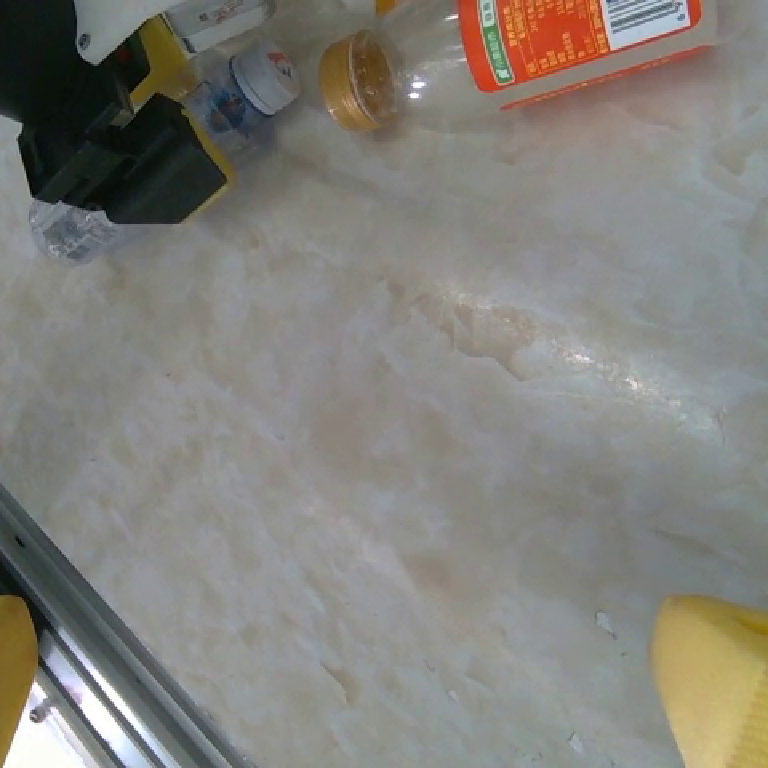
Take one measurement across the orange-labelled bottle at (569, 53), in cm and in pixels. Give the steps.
Real size ≈ 15.0 cm
Edges: (321, 69), (710, 45)
Size in pixels = √((710 - 321)² + (69 - 45)²) = 390 px
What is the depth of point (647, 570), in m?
0.248
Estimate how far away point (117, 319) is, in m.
0.413
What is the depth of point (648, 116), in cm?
24.6
